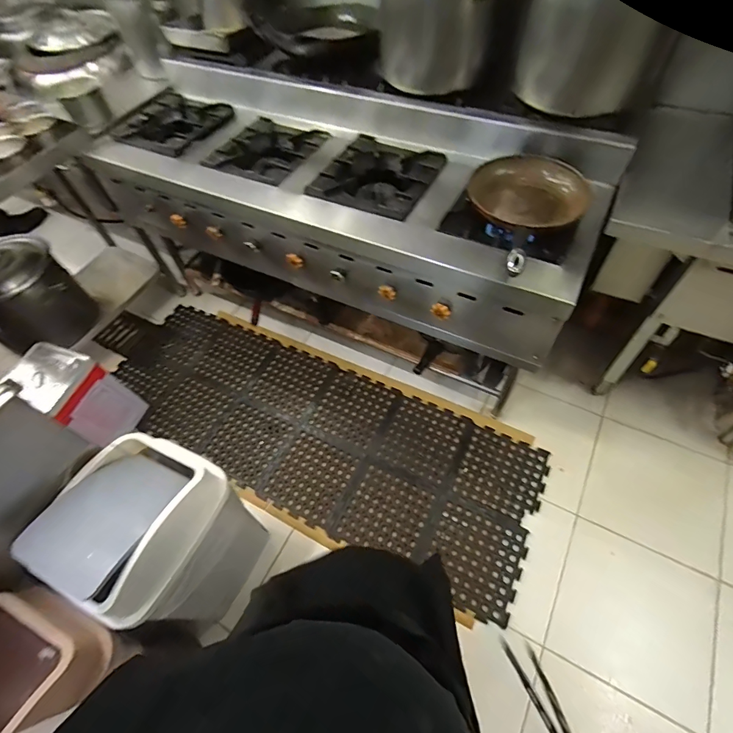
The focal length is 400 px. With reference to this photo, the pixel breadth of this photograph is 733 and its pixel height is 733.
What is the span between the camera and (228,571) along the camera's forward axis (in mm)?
1198

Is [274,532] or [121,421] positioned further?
[121,421]

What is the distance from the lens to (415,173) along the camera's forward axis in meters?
1.181

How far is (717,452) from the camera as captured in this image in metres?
1.393

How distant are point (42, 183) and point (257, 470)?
72.87 inches

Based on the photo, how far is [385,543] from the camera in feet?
4.258

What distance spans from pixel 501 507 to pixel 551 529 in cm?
16.1

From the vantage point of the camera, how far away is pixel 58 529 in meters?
0.763

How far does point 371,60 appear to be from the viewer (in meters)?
1.285

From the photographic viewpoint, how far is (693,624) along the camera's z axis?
112.9 centimetres

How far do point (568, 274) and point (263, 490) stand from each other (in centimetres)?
114.6

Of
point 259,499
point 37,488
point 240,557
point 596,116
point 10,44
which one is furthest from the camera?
point 10,44

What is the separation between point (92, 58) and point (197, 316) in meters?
1.056

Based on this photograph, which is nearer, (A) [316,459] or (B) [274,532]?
(B) [274,532]

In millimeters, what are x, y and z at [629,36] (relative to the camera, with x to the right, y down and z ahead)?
(605, -761, 932)

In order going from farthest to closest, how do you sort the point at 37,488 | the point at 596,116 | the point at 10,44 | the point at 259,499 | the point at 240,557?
1. the point at 10,44
2. the point at 259,499
3. the point at 240,557
4. the point at 596,116
5. the point at 37,488

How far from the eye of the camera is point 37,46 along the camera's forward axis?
1.627 metres

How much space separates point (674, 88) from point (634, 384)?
0.962m

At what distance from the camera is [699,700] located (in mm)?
1046

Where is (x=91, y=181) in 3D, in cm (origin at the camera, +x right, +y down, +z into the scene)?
(-123.3, -83.1, 181.6)

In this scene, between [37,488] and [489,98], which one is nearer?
[37,488]

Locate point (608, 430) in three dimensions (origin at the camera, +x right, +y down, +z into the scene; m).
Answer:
(0.882, 0.235, 1.475)

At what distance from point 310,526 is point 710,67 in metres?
1.725
